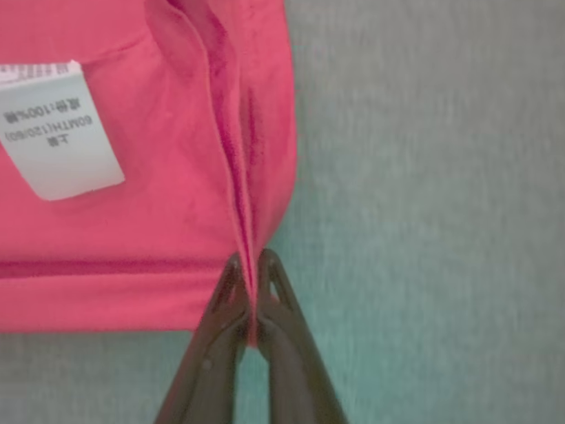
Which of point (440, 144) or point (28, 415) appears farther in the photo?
point (440, 144)

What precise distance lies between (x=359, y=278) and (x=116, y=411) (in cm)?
9.8

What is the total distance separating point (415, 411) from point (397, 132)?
10.5 centimetres

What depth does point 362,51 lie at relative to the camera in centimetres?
14.3

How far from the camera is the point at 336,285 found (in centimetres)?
12.4

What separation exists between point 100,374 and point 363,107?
137mm

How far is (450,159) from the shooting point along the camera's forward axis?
0.453 feet

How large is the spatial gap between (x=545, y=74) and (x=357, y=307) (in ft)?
0.425

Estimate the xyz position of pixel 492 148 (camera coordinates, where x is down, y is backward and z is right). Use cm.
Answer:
(-2.5, -14.2, 8.2)

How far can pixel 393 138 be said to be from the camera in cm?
13.6

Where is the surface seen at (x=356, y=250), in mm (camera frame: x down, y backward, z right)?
(14, -127, 27)

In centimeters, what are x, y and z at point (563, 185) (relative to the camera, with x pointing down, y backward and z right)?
(-1.0, -14.4, 11.1)

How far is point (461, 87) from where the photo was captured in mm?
146

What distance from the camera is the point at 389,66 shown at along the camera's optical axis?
0.470ft

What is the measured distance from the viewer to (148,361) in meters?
0.109

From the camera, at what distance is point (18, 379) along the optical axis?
0.339 feet

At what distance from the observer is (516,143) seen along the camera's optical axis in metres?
0.144

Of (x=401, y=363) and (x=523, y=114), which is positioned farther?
(x=523, y=114)

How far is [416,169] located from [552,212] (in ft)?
0.189

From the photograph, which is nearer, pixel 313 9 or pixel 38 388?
pixel 38 388

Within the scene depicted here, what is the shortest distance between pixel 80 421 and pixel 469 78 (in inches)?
7.77
